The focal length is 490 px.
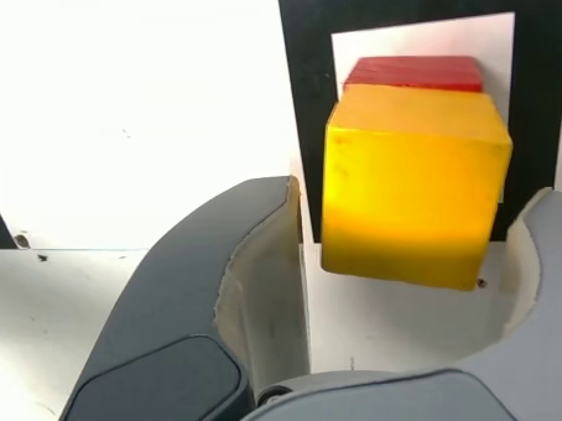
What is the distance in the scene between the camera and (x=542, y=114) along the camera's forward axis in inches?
6.70

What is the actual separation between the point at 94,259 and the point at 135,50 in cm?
11.7

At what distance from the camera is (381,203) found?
0.357ft

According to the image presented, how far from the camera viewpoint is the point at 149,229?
24.0 cm

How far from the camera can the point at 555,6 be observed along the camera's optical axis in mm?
155

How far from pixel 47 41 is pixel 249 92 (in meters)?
0.09

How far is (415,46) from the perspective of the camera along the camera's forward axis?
171 mm

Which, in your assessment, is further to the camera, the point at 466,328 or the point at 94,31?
the point at 466,328

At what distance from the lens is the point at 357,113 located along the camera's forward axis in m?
0.12

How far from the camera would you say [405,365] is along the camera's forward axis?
24.0 cm

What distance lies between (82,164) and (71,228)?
0.04 m

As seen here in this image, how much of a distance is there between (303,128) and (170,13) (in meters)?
0.07

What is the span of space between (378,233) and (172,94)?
0.12m

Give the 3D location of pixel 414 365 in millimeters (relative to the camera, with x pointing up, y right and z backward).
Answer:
(-78, 67, -239)

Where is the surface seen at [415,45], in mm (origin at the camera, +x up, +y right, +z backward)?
(58, 47, -170)

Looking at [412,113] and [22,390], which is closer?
[412,113]

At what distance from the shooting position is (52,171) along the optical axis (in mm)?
238

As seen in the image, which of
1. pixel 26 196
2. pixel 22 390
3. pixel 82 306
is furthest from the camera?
pixel 22 390

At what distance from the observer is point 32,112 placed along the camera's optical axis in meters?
0.23

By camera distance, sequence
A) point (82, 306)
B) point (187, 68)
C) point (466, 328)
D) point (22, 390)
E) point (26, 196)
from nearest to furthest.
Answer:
point (187, 68) < point (466, 328) < point (26, 196) < point (82, 306) < point (22, 390)

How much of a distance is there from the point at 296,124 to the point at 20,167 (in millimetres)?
144

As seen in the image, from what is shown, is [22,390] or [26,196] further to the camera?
[22,390]

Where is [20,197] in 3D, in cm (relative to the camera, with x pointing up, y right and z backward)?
(0.7, -13.4, -25.2)
